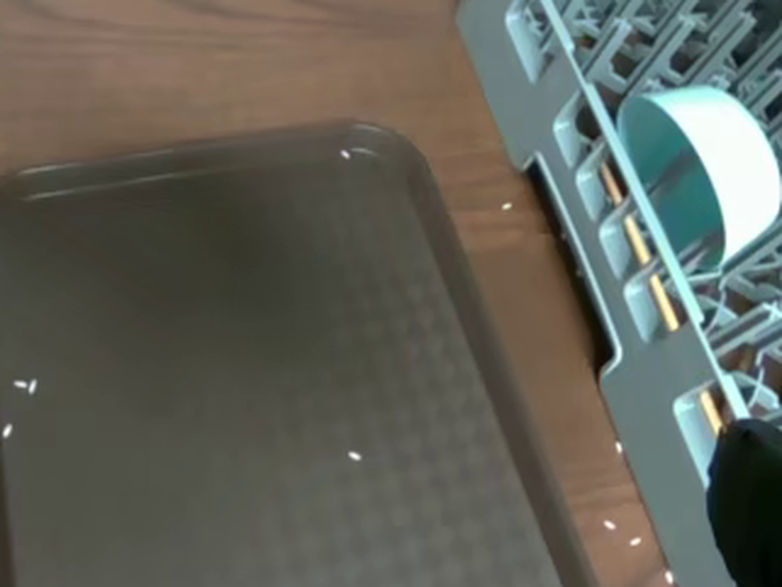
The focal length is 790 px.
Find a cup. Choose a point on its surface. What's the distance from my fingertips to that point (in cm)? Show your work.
Where the fingertips would meet: pixel (327, 466), depth ≈ 9.5 cm
Cup: pixel (695, 137), depth ≈ 44.0 cm
Ahead = object depth − fingertip depth = 44.0 − 9.5 = 34.5 cm
Right of the fingertips ≈ 20.2 cm
Down from the fingertips ≈ -6.1 cm
Total distance = √(ahead² + right² + down²) = √(34.5² + 20.2² + (-6.1)²) = 40.4 cm
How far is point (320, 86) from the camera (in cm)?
57.7
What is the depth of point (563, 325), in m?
0.510
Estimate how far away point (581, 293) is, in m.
0.525
